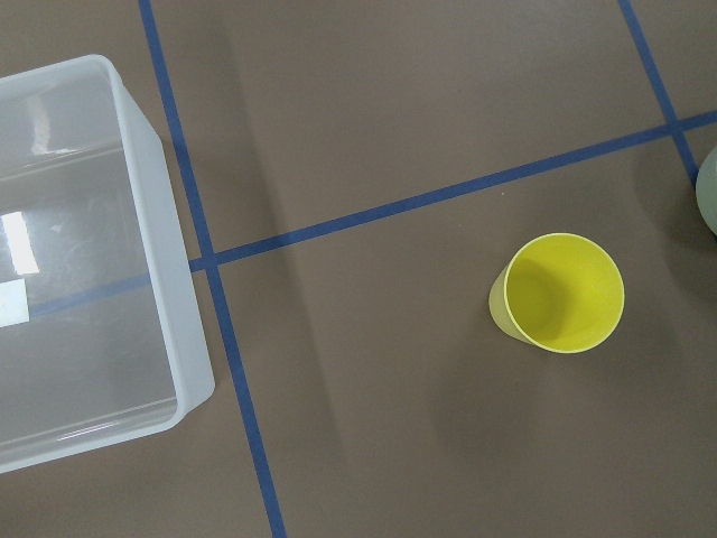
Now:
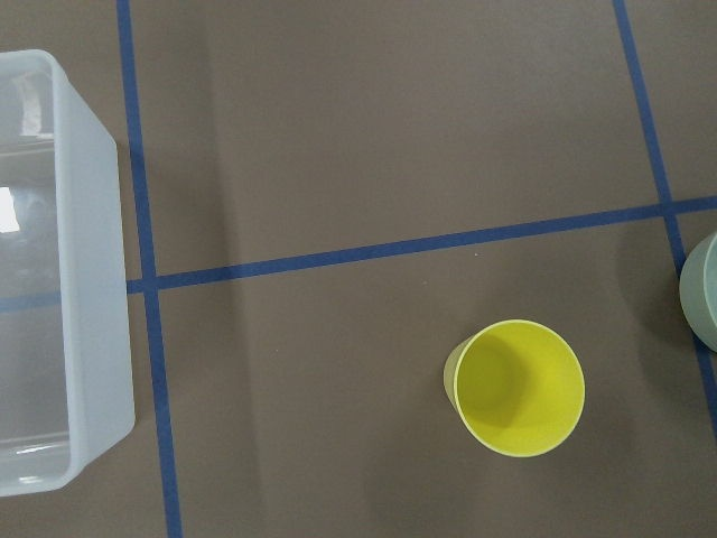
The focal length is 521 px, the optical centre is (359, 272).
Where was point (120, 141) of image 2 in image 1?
[164, 138]
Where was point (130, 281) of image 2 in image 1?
[192, 261]
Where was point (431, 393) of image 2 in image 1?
[480, 325]
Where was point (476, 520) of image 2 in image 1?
[538, 434]
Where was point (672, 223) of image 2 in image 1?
[681, 140]
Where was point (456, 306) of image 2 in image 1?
[491, 243]
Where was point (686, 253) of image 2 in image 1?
[698, 165]
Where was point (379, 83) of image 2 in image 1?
[390, 51]
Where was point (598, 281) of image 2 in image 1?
[619, 202]
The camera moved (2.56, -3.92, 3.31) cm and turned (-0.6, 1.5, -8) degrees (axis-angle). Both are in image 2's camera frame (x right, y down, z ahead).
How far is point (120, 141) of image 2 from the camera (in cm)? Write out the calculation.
In image 1: (164, 138)
Lens distortion: small
With the camera's turn undone = (164, 138) rotated by (0.6, -1.5, 8) degrees = (169, 104)
Parallax in x = 169 − 120 = 49 px
Pixels from centre = 169 − 359 = -190 px
Depth = (focal length × move right − pixels from centre × move ahead) / parallax = (521 × 2.56 − (-190) × 3.31) / 49 = (1333.76 − (-628.9)) / 49 = 1962.66 / 49 = 40.1 cm
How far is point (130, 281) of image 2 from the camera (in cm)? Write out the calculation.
In image 1: (192, 261)
Lens distortion: small
With the camera's turn undone = (192, 261) rotated by (0.6, -1.5, 8) degrees = (180, 231)
Parallax in x = 180 − 130 = 50 px
Pixels from centre = 180 − 359 = -179 px
Depth = (focal length × move right − pixels from centre × move ahead) / parallax = (521 × 2.56 − (-179) × 3.31) / 50 = (1333.76 − (-592.49)) / 50 = 1926.25 / 50 = 38.5 cm
